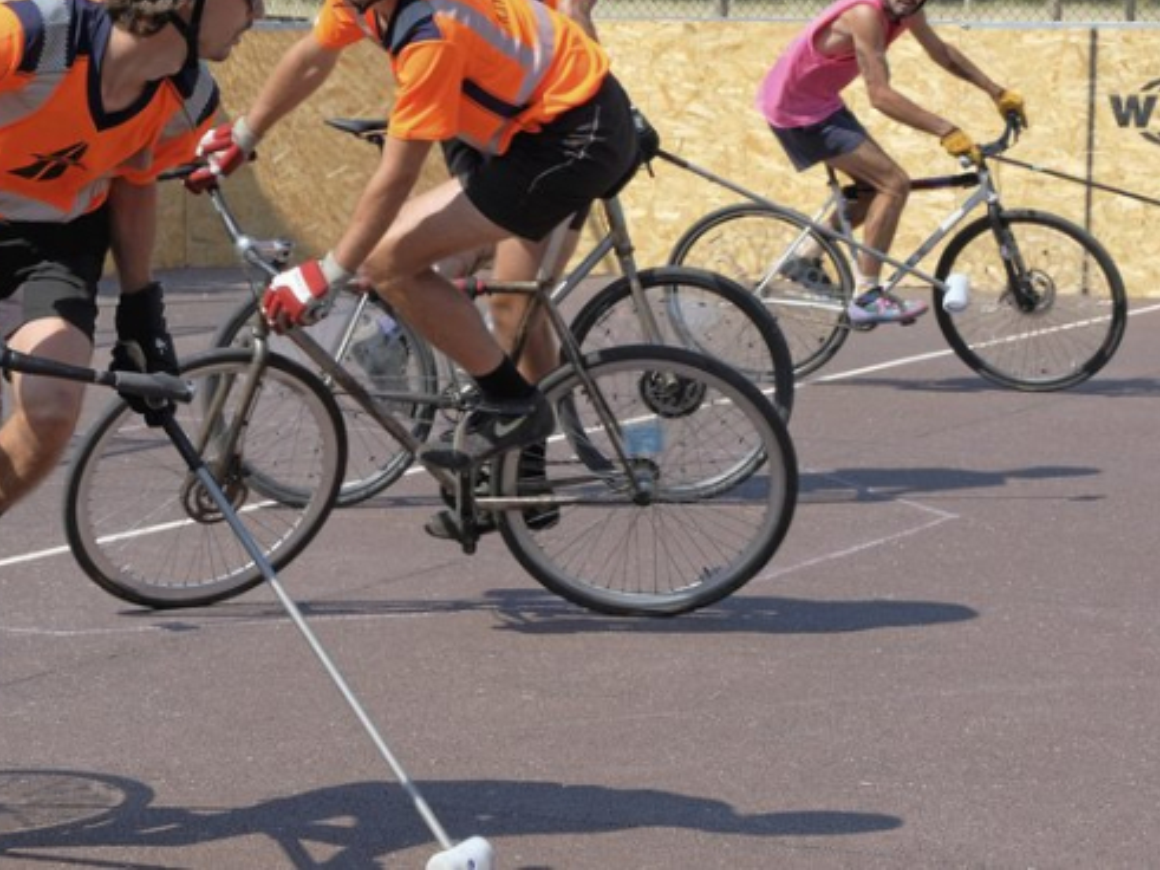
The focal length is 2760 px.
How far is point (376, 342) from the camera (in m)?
8.234
